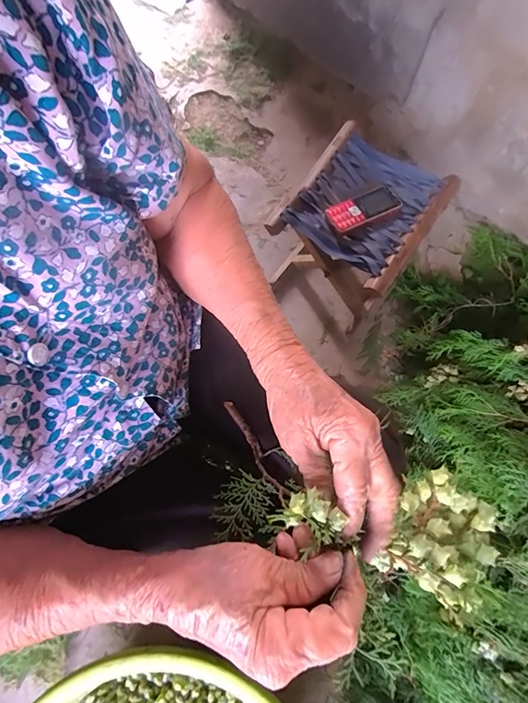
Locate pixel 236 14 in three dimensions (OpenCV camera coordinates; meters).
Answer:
(-0.082, -1.001, 1.093)

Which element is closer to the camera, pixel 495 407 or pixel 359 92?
pixel 495 407

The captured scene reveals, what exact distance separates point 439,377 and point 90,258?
0.622 m

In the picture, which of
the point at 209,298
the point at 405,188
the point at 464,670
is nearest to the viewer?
the point at 209,298

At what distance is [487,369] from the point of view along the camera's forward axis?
0.637 metres

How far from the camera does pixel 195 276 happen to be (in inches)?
12.22

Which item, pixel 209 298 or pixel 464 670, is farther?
pixel 464 670

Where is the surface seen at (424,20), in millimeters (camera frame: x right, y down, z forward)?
(334, -692, 771)

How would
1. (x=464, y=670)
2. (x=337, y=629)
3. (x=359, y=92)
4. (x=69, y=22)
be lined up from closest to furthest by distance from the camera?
(x=69, y=22) < (x=337, y=629) < (x=464, y=670) < (x=359, y=92)

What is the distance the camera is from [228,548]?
8.72 inches

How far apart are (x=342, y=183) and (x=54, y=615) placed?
67.9 centimetres

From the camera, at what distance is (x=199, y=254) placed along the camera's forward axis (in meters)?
0.303

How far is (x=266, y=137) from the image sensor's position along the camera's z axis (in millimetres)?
968

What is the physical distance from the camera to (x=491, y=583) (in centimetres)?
45.0

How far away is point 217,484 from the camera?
381 millimetres

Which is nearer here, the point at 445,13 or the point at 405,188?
the point at 405,188

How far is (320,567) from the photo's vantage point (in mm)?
221

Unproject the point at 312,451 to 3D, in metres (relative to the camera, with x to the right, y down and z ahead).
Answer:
(0.032, 0.066, 0.242)

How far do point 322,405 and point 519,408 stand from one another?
18.76 inches

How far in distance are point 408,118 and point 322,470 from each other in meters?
0.982

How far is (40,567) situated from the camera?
0.240 m

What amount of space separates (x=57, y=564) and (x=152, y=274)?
20.8 centimetres

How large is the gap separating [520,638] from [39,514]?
1.736 ft
